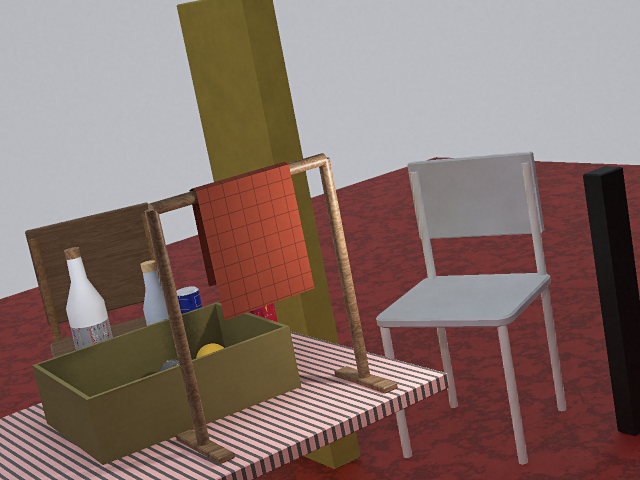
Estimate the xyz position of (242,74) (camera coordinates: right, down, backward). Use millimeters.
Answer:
(-227, -484, -3410)

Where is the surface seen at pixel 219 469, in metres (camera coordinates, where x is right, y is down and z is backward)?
(-0.162, 0.369, -1.875)

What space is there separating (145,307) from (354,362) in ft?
1.476

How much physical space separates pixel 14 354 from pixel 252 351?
372.7 centimetres

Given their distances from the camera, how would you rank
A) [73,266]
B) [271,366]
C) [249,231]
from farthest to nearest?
[73,266] → [271,366] → [249,231]

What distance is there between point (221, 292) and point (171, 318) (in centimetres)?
9.5

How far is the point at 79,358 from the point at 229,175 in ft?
4.823

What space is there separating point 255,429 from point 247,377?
0.128 metres

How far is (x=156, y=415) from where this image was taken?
2.024m

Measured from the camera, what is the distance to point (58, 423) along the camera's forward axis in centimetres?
216.1

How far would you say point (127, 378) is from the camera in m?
2.305

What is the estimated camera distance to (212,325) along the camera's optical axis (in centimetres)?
239.0

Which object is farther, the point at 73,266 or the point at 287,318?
the point at 287,318

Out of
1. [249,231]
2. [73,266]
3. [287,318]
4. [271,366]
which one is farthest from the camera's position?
[287,318]

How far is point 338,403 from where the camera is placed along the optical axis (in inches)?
80.97

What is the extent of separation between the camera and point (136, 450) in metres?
2.011

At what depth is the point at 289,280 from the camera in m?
2.004

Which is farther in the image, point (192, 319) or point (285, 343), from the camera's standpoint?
point (192, 319)

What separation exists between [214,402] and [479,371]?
228.1 cm

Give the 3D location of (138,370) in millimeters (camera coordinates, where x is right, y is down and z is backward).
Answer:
(-361, 259, -2315)

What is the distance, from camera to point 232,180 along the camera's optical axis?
6.336 feet

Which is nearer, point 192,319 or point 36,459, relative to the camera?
point 36,459

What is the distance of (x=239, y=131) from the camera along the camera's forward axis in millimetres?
3516
